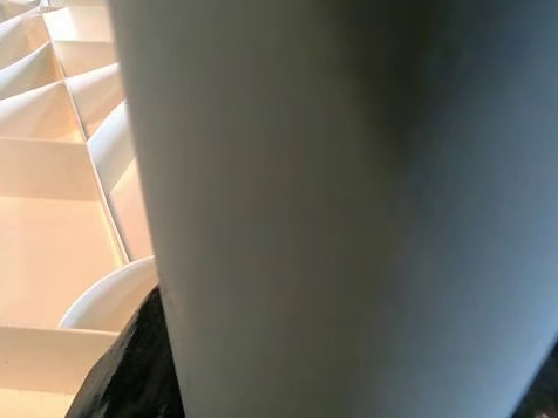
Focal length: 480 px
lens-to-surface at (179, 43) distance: 4.4 cm.
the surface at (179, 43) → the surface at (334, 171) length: 1.9 cm.
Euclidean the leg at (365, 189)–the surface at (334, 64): 1.1 cm.
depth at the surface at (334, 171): 4.3 cm.
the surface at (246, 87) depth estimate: 4.2 cm.
